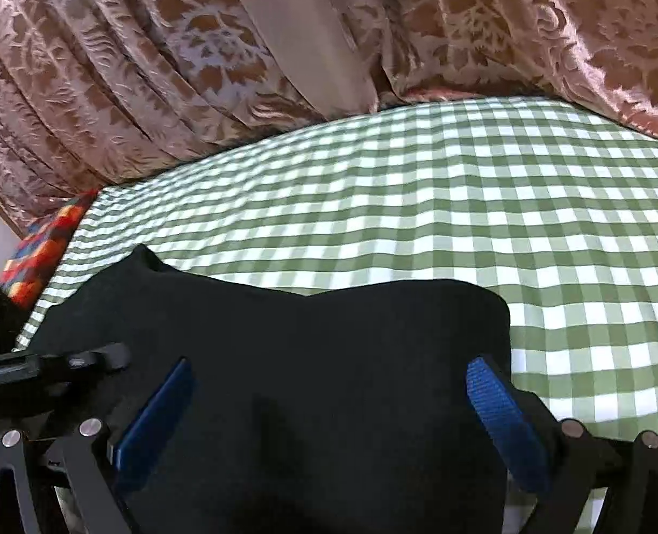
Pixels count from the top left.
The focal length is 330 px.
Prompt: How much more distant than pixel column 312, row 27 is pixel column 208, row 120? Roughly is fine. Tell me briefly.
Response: Close to 137mm.

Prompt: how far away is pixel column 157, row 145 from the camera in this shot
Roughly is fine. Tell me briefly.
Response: 509mm from the camera.

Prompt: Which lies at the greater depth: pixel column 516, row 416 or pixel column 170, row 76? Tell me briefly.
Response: Pixel column 170, row 76.

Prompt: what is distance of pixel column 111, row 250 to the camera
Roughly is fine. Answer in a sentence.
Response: The depth is 449mm.

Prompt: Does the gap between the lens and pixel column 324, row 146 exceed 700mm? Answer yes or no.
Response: no

